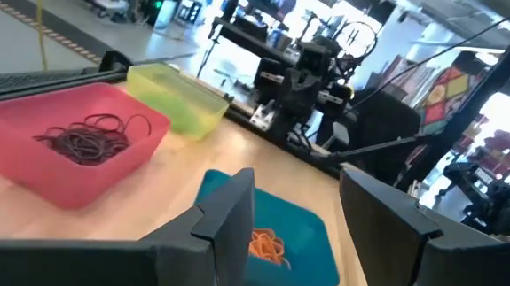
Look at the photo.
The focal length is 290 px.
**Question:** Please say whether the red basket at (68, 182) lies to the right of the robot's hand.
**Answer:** No

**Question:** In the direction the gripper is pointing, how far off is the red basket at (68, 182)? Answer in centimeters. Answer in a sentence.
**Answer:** In the pointing direction, the distance still to close between the jaws and the red basket at (68, 182) is 16 centimetres.

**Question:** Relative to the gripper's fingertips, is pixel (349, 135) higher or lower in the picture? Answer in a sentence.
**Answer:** In the picture, pixel (349, 135) appears higher than the gripper's fingertips.

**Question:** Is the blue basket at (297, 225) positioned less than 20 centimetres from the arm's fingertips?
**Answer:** No

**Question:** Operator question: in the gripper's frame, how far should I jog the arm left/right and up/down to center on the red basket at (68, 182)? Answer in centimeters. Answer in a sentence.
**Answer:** The in-plane displacement from the gripper axis to the red basket at (68, 182) amounts to 21 centimetres left and 9 centimetres down.

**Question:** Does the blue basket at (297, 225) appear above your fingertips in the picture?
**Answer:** No.

